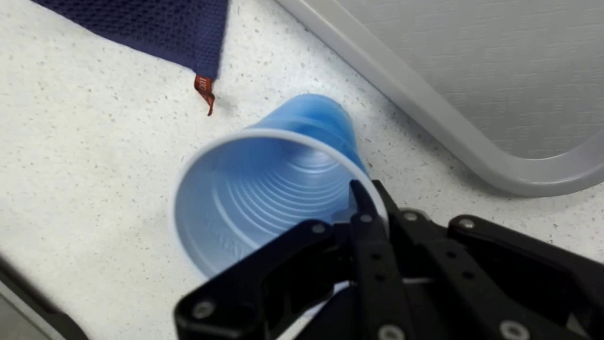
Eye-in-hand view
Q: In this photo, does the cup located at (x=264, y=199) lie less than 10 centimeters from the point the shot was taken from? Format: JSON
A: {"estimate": false}
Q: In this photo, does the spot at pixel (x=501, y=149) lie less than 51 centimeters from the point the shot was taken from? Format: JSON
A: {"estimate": true}
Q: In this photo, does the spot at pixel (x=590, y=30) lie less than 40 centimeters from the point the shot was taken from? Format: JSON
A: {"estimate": true}
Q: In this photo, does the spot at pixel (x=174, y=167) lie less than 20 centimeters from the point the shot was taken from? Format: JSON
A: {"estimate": false}
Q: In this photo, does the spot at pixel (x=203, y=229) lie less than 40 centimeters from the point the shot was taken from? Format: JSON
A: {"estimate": true}
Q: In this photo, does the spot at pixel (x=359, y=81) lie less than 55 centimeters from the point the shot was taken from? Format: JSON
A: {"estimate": true}
